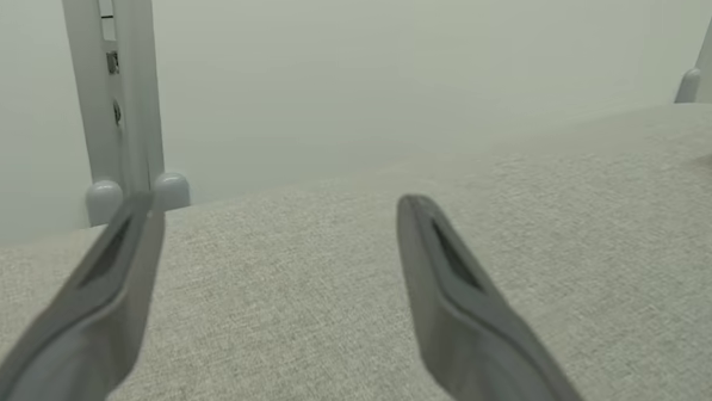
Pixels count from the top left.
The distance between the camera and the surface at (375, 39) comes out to 27 inches.
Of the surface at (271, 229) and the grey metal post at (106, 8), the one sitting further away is the grey metal post at (106, 8).
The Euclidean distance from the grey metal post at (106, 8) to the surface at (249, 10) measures 6 inches.
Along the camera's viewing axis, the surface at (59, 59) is 20 inches out.
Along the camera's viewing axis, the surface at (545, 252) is 12 inches out.
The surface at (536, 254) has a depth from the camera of 12 inches.
